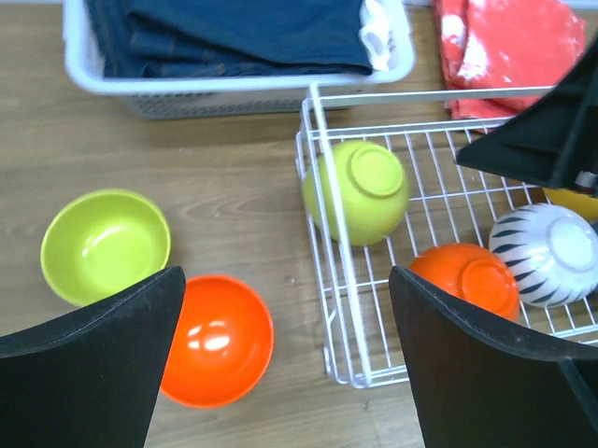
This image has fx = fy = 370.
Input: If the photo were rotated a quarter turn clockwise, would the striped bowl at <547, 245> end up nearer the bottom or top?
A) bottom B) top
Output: A)
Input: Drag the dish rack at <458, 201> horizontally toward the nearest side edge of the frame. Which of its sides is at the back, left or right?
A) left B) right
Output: A)
